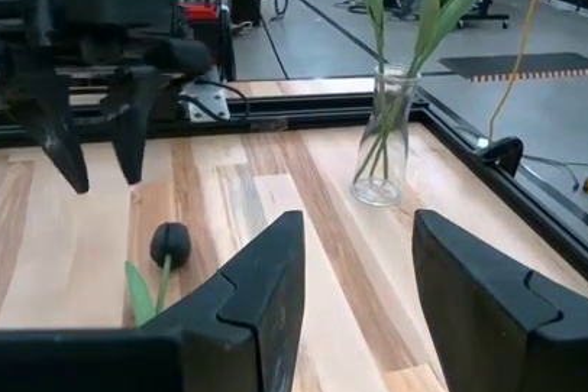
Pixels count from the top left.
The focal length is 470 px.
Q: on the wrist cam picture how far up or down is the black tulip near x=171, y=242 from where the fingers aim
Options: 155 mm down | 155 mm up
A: 155 mm down
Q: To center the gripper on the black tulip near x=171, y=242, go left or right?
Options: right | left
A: left
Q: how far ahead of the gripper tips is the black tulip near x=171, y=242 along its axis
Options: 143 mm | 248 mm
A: 248 mm
